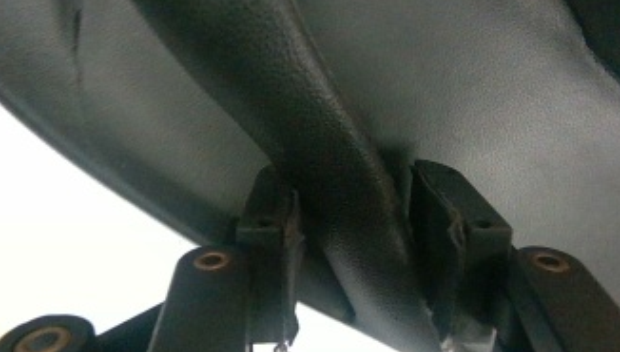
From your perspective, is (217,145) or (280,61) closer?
(280,61)

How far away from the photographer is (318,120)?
84 millimetres

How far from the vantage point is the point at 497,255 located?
74 mm

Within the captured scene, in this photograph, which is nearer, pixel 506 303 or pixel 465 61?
pixel 506 303

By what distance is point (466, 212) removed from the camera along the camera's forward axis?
0.079 m

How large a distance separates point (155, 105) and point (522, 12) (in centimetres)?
9.1

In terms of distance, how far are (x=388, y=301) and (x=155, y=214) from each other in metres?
0.063

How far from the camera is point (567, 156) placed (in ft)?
0.381

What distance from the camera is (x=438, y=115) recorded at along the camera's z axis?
107 millimetres

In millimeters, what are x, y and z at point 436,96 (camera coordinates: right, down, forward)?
(32, -20, 105)

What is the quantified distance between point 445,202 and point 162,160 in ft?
0.221

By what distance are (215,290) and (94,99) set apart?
0.059m

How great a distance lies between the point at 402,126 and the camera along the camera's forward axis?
0.350 feet

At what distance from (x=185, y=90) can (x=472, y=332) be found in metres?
0.082

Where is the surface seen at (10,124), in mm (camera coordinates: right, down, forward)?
(-87, -15, 121)

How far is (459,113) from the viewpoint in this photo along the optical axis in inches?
4.23

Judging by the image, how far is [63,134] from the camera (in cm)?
9.8

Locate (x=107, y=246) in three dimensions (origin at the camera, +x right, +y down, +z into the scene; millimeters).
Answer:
(-65, 23, 132)

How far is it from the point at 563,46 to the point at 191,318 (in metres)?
0.107

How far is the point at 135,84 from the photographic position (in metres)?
0.097

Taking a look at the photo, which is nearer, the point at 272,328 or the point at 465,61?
the point at 272,328
